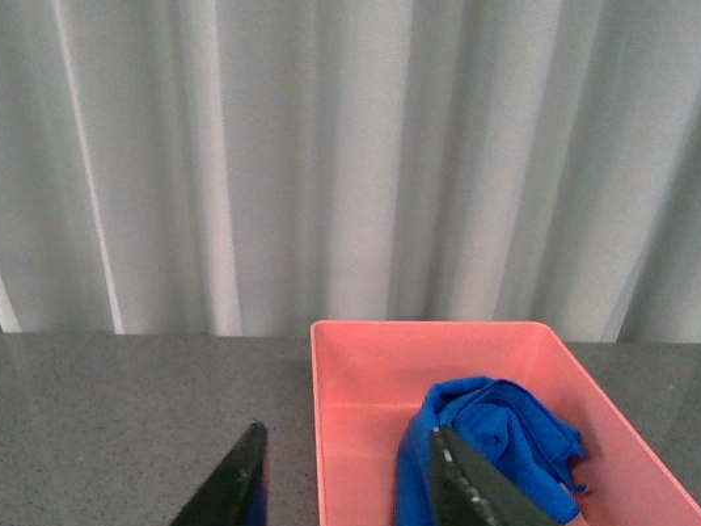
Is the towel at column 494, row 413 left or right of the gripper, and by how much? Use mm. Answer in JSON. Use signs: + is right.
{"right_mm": 162}
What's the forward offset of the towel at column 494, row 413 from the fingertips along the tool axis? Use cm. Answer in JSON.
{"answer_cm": 27.1}
